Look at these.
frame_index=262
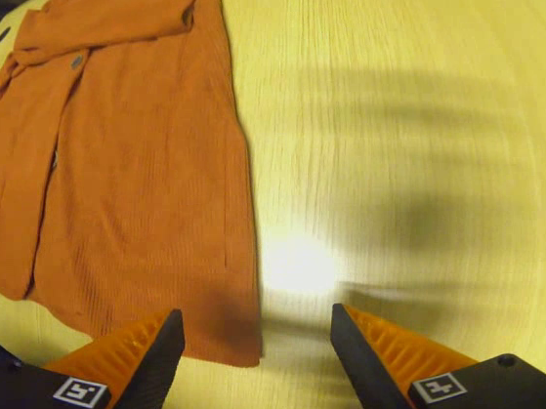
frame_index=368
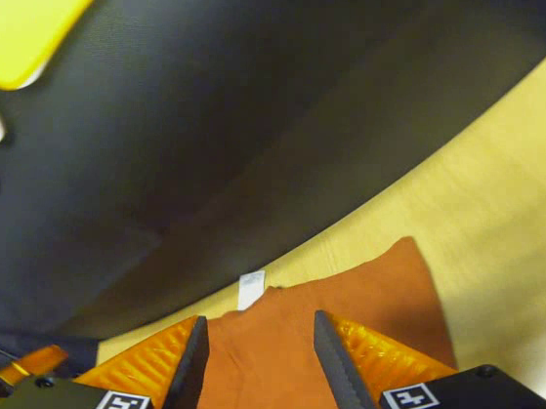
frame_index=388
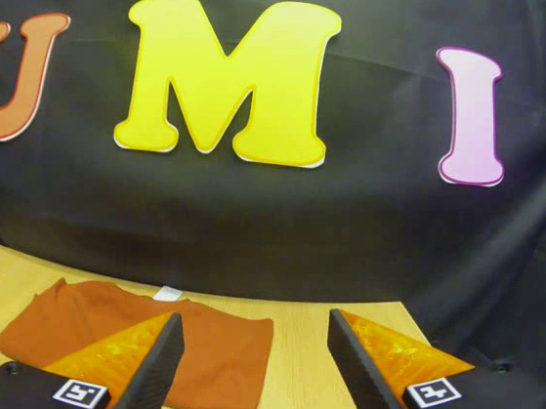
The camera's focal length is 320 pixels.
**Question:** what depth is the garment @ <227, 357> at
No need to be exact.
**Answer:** ~487 millimetres

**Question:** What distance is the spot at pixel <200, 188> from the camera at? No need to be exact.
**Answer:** ~547 millimetres

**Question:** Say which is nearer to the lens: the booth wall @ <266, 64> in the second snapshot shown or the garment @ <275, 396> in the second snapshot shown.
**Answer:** The booth wall

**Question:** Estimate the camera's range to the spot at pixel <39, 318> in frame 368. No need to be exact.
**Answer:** ~461 millimetres

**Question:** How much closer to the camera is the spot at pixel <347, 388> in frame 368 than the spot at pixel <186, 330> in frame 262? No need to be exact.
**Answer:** 105 millimetres

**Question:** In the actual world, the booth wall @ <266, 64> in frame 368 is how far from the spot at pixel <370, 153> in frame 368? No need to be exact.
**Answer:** ~169 millimetres

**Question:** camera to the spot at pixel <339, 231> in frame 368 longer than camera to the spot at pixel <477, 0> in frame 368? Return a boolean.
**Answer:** True

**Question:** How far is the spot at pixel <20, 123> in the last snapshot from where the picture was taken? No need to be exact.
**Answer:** ~470 millimetres

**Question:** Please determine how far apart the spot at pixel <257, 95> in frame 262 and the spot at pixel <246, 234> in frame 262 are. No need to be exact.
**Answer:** ~122 millimetres

